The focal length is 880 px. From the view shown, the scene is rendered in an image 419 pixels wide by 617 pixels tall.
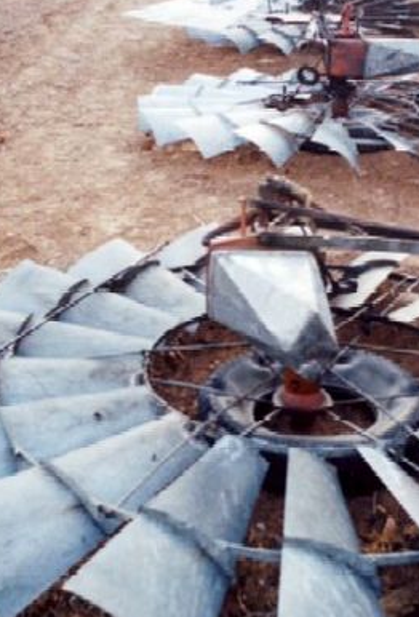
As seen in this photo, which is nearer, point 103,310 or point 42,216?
point 103,310

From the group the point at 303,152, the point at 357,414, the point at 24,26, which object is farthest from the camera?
the point at 24,26

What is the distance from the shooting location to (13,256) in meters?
6.58

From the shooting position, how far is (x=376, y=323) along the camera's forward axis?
16.9ft

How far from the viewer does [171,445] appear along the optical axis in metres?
3.78

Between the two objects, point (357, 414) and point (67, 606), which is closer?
point (67, 606)

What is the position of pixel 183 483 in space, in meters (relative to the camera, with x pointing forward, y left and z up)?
(3.36, 0.10, -0.65)

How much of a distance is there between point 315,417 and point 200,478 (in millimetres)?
960

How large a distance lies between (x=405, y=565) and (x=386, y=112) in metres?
6.46

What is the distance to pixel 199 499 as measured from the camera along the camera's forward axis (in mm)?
3293

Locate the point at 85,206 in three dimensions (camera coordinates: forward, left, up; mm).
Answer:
(7426, 1046, 859)

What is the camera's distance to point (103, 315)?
189 inches

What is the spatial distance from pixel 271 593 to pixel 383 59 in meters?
5.74

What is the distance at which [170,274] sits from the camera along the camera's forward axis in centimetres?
517

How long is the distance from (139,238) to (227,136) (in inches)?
55.4

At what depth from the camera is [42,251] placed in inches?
262

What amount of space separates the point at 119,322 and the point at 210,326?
64cm

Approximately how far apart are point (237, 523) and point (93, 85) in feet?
28.4

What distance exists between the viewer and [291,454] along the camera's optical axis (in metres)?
3.61

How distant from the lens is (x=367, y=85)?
380 inches

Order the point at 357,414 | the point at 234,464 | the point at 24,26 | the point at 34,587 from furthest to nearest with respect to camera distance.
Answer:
the point at 24,26 → the point at 357,414 → the point at 234,464 → the point at 34,587

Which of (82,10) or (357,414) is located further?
(82,10)

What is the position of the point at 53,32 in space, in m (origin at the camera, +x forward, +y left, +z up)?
(13.61, 2.44, 4.32)
